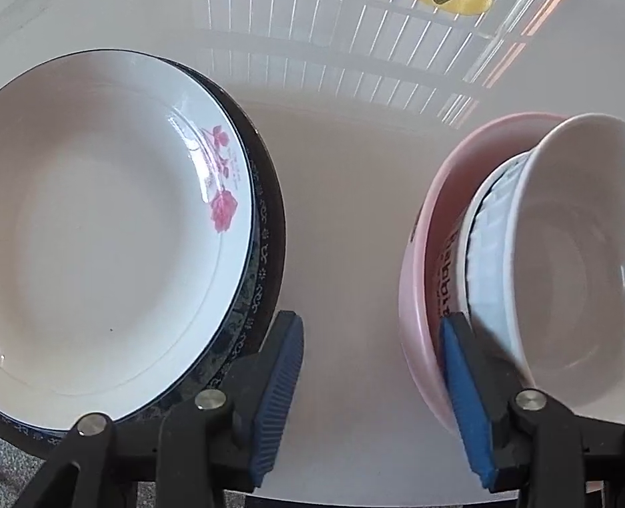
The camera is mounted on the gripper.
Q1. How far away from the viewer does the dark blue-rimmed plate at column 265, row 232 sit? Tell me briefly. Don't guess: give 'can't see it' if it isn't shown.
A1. Roughly 167 mm.

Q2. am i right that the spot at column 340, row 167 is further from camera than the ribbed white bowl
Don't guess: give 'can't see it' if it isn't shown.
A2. Yes

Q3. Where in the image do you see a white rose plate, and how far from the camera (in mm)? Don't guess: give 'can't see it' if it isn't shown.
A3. column 89, row 232, 174 mm

